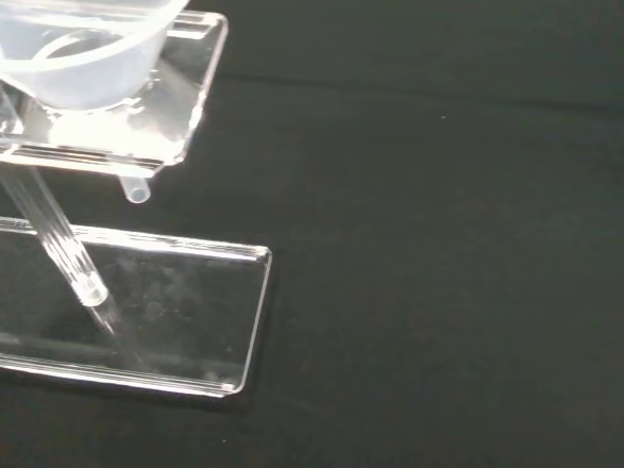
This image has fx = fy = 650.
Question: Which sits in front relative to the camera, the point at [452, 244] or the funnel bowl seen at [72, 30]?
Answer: The funnel bowl seen at [72, 30] is nearer the lens.

